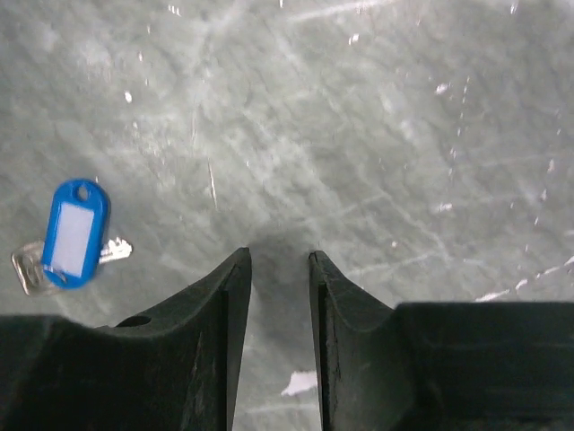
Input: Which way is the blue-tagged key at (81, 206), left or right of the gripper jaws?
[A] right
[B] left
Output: B
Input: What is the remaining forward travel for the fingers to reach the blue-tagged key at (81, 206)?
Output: 12mm.
